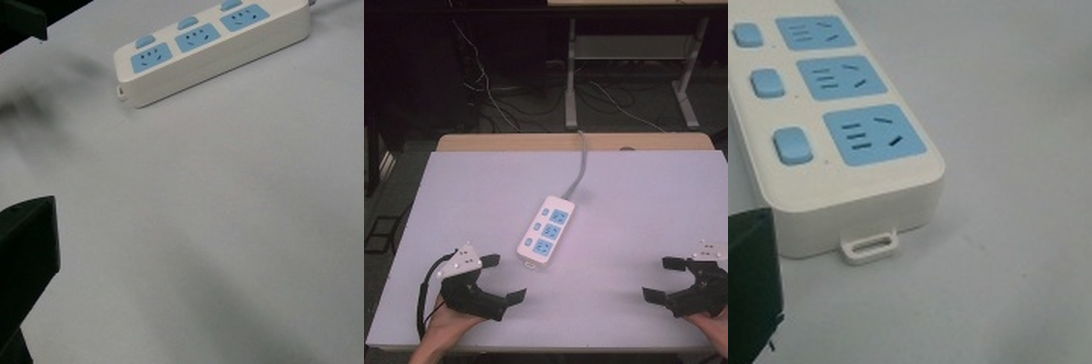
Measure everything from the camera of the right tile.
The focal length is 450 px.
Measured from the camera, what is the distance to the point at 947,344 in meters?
0.158

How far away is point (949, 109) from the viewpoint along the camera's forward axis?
260mm

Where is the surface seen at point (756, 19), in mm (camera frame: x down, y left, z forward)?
(-83, 78, 242)

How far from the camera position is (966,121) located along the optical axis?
0.833ft

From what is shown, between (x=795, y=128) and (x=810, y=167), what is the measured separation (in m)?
0.021

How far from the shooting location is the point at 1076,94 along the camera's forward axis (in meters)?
0.293

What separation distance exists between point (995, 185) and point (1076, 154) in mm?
61

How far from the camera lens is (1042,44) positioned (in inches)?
13.32

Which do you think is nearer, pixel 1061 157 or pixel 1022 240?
pixel 1022 240

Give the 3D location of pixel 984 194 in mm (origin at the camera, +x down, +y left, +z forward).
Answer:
(6, -36, 214)

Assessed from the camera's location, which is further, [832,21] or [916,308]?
[832,21]

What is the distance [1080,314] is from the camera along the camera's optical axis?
173 millimetres

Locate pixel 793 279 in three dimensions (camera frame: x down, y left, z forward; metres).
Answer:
(0.036, 0.042, 0.169)

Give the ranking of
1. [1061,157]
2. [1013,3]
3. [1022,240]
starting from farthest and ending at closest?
[1013,3] → [1061,157] → [1022,240]

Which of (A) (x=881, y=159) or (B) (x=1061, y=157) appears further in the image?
(B) (x=1061, y=157)

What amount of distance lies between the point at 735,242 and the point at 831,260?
0.102 meters

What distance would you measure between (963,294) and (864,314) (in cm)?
3.9

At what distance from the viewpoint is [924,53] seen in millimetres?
302

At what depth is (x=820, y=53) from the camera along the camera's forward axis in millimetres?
228

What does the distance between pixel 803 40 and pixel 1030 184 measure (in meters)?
0.134

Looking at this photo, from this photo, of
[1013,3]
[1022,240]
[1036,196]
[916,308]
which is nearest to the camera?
[916,308]

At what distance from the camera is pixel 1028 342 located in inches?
6.38

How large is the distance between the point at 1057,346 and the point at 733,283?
12.9 centimetres
